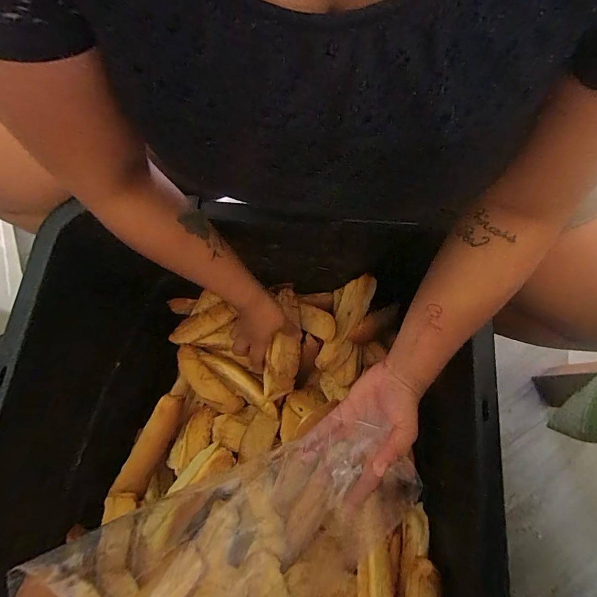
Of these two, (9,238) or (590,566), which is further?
(9,238)

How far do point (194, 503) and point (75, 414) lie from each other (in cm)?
18.2

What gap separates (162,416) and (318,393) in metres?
0.22

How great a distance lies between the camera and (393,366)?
0.36 meters

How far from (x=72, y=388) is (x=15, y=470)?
3.63 inches

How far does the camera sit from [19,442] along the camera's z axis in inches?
15.62

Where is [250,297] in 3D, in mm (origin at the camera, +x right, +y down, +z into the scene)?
(-55, -3, 446)

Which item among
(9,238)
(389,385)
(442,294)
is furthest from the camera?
(9,238)

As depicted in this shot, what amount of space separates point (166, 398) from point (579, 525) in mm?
690

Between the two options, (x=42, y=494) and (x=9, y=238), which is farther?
(x=9, y=238)

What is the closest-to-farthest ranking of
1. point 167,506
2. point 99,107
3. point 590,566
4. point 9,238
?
point 99,107
point 167,506
point 590,566
point 9,238

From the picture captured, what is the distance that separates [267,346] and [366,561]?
0.27 metres

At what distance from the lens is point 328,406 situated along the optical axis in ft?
1.74

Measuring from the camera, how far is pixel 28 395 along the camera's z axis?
40.2cm

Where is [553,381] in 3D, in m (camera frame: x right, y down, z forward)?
(0.425, 0.135, 0.595)

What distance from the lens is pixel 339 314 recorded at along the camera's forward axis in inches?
20.78

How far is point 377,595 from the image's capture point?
390 millimetres

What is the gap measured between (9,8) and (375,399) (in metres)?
0.37

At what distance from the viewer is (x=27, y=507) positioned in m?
0.42

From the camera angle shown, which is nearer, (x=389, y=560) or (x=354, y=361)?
(x=389, y=560)

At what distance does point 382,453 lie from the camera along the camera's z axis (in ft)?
1.06

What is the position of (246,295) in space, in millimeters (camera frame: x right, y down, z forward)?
(-59, -6, 443)

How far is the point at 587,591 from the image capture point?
563 mm
